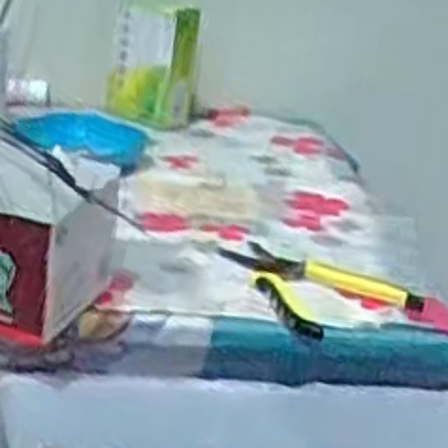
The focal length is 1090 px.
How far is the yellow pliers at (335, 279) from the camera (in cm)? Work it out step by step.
Edge pixels: (218, 249), (424, 308)
Real span across the view ~ 17.6 cm
Apparent span = sqrt((424 - 218)**2 + (308 - 249)**2) = 214 px
Distance = focal length * real span / apparent span = 1090 * 17.6 / 214 = 89.6 cm
